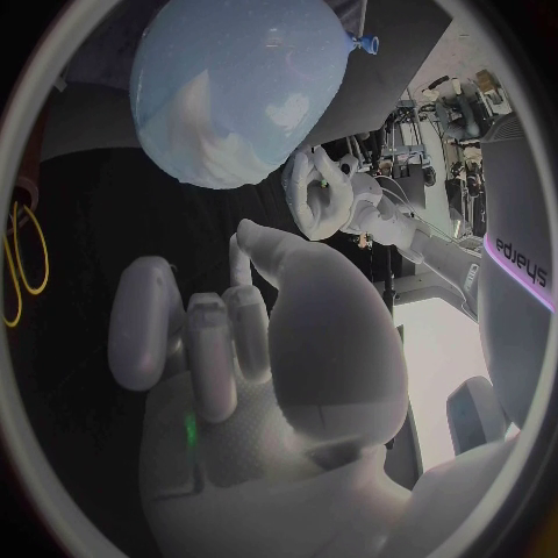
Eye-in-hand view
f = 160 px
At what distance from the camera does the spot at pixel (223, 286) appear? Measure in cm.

95.1 centimeters

